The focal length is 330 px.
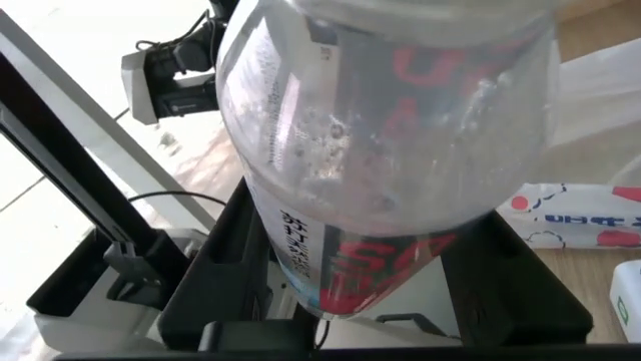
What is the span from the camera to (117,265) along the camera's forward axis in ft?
1.227

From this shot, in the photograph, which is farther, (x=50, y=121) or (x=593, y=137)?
(x=593, y=137)

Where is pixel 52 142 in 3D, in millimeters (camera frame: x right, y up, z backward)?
(-225, 28, -275)

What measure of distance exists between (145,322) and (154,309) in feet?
0.052

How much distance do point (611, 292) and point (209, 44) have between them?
578 mm

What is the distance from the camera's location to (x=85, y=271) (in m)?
0.409

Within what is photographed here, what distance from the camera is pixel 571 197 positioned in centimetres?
28.8

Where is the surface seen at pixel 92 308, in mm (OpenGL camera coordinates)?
(-270, -158, -387)

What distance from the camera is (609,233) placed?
0.291 m

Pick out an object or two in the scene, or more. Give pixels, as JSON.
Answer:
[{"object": "bottle", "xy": [390, 150]}]

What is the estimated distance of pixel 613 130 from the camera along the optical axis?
360mm

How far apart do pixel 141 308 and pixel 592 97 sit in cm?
56.8

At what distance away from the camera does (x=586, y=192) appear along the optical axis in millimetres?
279

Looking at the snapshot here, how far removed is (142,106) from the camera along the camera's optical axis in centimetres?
60.9

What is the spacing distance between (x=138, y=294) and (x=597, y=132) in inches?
22.04

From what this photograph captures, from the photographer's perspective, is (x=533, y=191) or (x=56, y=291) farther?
(x=56, y=291)

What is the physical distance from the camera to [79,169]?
0.970ft

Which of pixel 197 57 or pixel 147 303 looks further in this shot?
pixel 197 57
